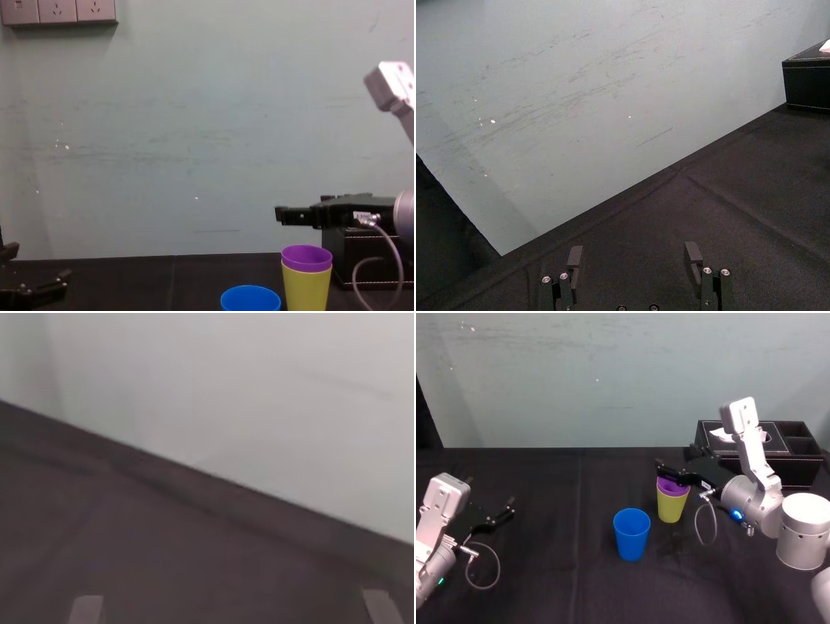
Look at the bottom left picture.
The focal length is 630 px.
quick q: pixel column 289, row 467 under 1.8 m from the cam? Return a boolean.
True

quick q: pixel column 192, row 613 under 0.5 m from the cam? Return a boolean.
True

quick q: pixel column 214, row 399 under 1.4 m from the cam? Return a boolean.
True

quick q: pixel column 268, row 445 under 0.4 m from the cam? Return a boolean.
False

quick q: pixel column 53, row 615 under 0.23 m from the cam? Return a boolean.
False

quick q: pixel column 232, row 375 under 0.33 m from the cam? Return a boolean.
False

